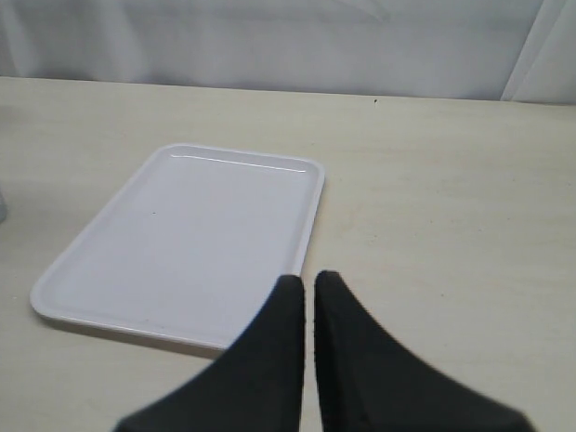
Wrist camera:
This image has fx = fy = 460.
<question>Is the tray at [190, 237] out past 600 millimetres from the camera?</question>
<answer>no</answer>
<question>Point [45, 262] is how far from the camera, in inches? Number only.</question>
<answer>15.3</answer>
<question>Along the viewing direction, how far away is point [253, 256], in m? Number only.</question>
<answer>0.399</answer>
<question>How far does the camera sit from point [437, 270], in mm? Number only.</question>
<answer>389</answer>
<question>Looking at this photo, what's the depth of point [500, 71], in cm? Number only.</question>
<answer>64.1</answer>
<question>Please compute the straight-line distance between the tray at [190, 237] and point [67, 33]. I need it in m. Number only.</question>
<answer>0.449</answer>
